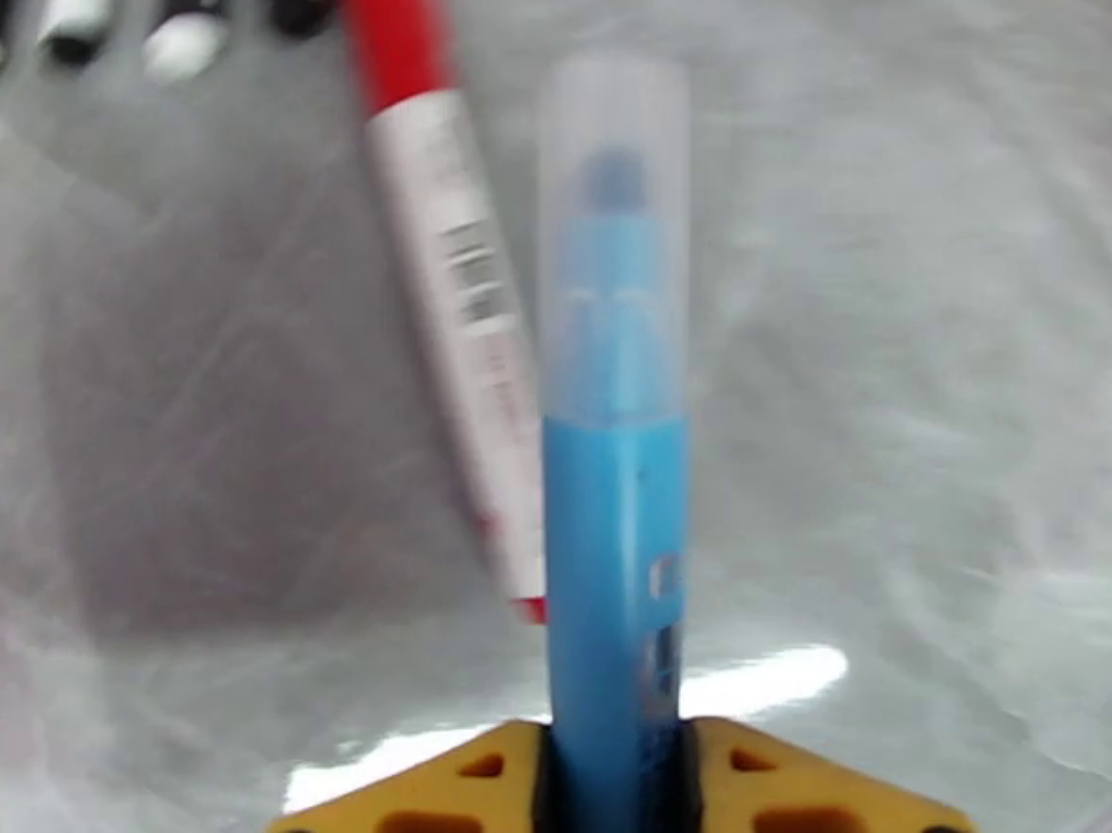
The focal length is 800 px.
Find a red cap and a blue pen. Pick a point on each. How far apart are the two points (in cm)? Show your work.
Red cap: pixel (396, 27), depth ≈ 14.5 cm
Blue pen: pixel (617, 106), depth ≈ 17.0 cm
Difference in the image plane ≈ 4.6 cm
Depth difference = 17.0 − 14.5 = 2.5 cm
Total distance = √(difference in the image plane² + depth difference²) = √(4.6² + 2.5²) = 5.2 cm
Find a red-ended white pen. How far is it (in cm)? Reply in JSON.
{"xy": [423, 153], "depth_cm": 14.6}
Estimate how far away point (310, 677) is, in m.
0.15
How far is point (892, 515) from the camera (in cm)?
19.0
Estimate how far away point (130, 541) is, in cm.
13.7
